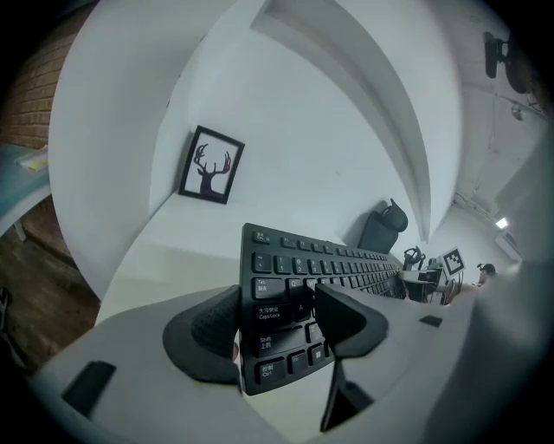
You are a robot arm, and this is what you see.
The scene depth at the keyboard located at (320, 260) is 5 inches.
Of the point at (226, 298) and the point at (337, 130), nearest the camera position is the point at (226, 298).
From where the picture was taken, the point at (376, 123) is about 17 inches away.
The estimated depth of the point at (218, 248) from the camera is 11 inches.
In camera coordinates, the point at (326, 285) has a depth of 4 inches.
